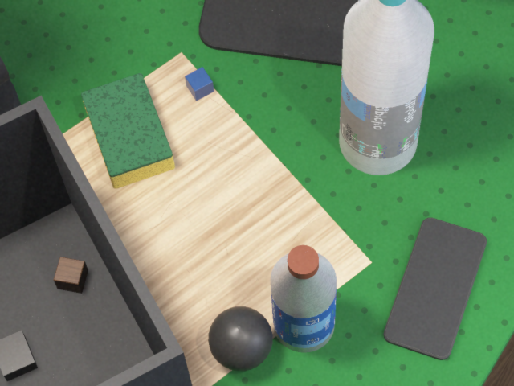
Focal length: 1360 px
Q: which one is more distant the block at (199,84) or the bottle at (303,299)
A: The block
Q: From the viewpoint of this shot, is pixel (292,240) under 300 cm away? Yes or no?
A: Yes
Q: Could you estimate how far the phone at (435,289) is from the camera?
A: 144 cm
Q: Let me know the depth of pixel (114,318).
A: 145 cm
